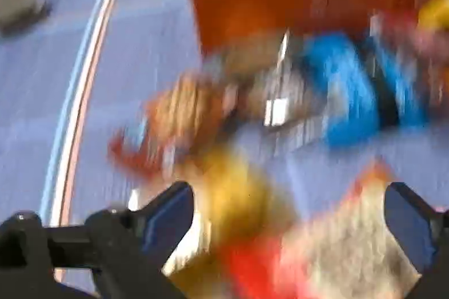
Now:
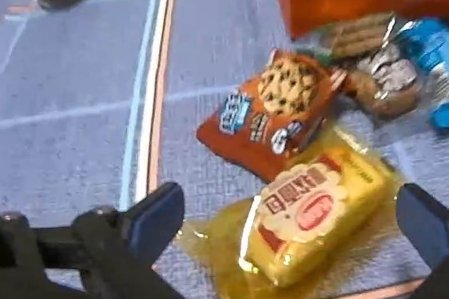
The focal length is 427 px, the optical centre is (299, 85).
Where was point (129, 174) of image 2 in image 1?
[49, 188]
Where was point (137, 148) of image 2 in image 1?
[58, 165]
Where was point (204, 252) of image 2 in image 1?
hidden
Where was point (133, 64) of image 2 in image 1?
[63, 89]
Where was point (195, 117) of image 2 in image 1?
[109, 137]
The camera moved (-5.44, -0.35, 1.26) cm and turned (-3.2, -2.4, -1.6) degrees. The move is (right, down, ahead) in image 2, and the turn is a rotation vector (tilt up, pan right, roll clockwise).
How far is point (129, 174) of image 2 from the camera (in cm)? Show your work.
Same point in image 1: (49, 188)
Lens distortion: too large to triangulate
Depth ≈ 23.8 cm
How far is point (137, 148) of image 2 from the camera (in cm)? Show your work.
Same point in image 1: (58, 165)
Lens distortion: too large to triangulate
Depth ≈ 25.1 cm
